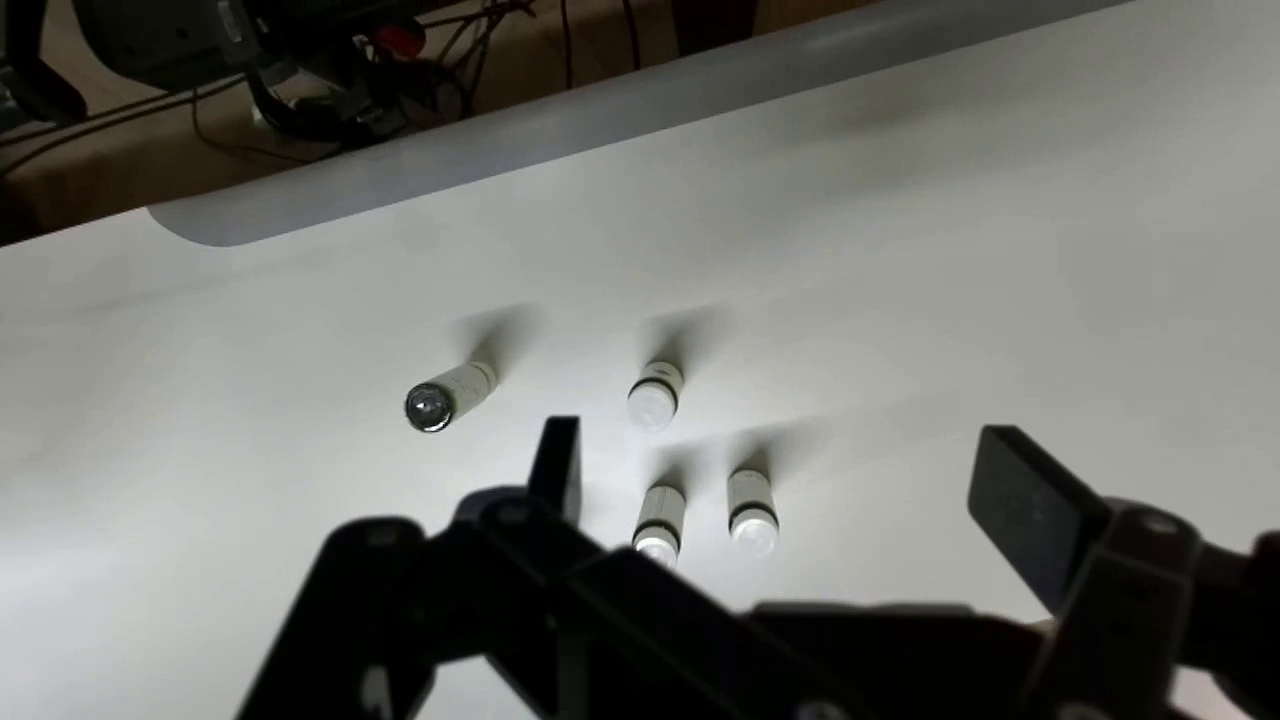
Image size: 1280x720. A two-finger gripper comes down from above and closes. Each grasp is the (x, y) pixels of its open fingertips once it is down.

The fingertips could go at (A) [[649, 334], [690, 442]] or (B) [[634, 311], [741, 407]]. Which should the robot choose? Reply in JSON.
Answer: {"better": "A", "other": "slips"}

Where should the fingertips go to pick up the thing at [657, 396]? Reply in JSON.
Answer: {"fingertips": [[614, 378], [697, 410]]}

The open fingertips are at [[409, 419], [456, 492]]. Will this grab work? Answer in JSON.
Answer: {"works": false, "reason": "slips"}

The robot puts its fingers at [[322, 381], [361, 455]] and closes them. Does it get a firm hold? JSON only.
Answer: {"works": false, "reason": "misses"}

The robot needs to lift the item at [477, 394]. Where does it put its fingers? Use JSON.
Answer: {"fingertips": [[429, 357], [473, 434]]}

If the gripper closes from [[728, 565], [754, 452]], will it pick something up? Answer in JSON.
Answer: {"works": true}

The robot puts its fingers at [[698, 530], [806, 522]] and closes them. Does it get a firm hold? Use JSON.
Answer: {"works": true}

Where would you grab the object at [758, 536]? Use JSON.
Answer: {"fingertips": [[707, 517], [795, 506]]}

